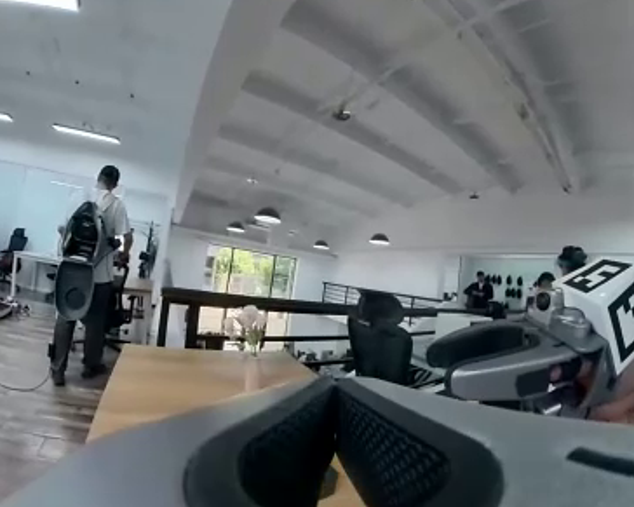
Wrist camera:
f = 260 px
Input: For this photo, is the point at column 467, row 108 or the point at column 290, row 94 closer to the camera?
Output: point at column 467, row 108
Input: Could you work out the distance between the point at column 467, row 108 and the point at column 532, row 162 (m)? Number only.
Output: 2.04
Input: Quick check: how far is the point at column 290, row 94 from the point at column 472, row 30 (m)? Number only.
Output: 2.62
Input: Give me the range from the camera to the point at column 255, row 122. Answer in m. Number only.
Output: 4.34
Input: Can you measure the point at column 101, row 91 to the point at column 255, row 122 (m)? Number only.
Output: 2.79
Input: Which would the camera see as farther away: the point at column 472, row 30 or the point at column 101, row 91?
Output: point at column 101, row 91
Input: What distance is the point at column 532, row 162 from the camera at (m)? Number only.
Output: 3.83
